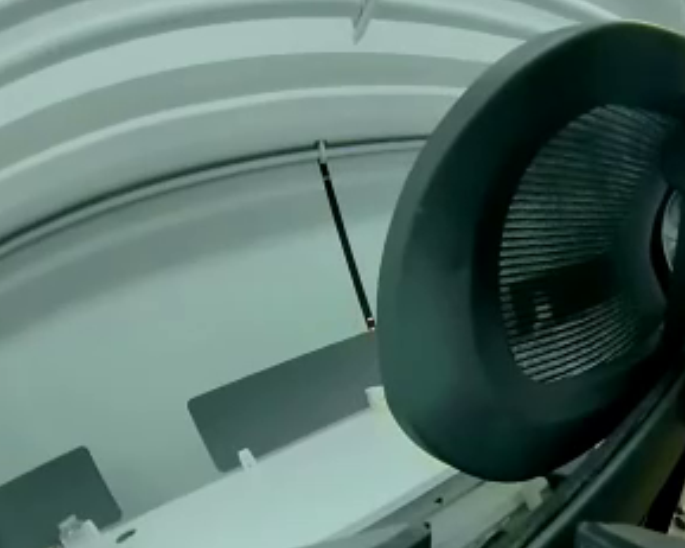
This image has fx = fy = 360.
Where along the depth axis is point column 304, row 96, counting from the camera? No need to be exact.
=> 1.4 m
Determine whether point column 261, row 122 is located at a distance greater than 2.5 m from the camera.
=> no
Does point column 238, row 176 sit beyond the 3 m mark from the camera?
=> no
